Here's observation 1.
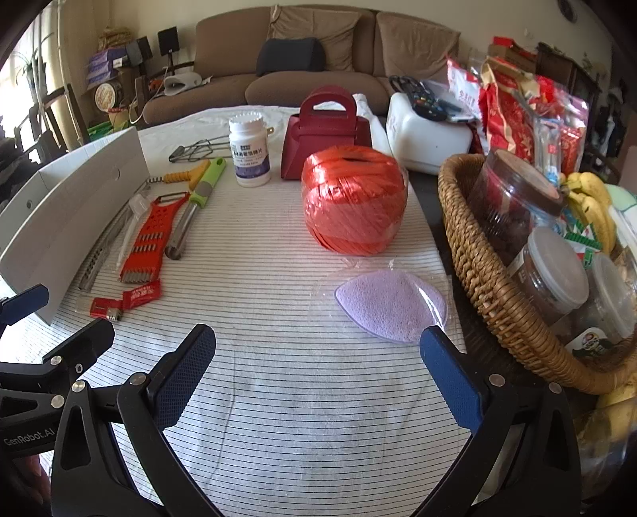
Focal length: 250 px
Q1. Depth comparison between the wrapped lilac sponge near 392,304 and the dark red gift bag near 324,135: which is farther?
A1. The dark red gift bag

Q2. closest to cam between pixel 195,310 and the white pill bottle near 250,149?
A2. Pixel 195,310

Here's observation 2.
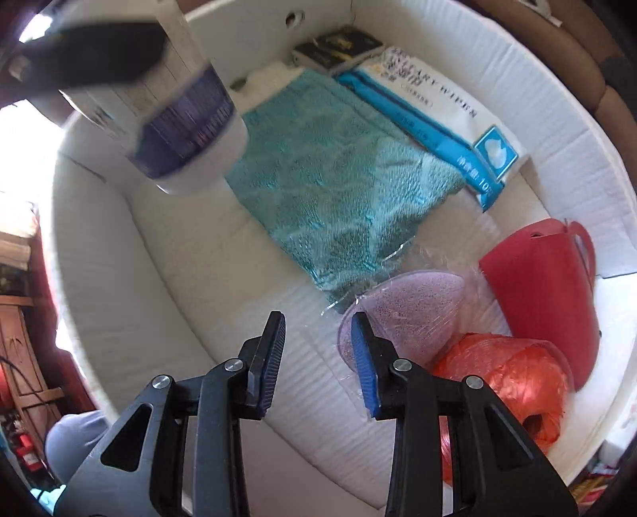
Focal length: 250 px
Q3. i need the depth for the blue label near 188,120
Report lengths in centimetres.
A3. Around 6.2 centimeters

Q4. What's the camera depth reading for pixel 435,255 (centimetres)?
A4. Around 15.7 centimeters

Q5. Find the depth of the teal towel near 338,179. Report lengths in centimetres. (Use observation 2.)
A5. Around 15.9 centimeters

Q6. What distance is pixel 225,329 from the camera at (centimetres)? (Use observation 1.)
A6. Around 18.4 centimeters

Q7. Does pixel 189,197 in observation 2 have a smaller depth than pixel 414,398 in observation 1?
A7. Nope

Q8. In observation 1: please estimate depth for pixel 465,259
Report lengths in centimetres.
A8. Around 17.9 centimeters

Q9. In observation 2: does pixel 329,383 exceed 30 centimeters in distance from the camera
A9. Nope

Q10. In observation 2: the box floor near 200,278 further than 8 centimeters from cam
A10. Yep

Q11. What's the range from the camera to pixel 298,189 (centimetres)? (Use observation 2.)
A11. Around 15.8 centimeters

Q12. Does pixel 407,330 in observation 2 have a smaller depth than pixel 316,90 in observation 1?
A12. Yep

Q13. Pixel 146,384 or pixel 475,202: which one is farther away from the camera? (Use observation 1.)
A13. Pixel 475,202

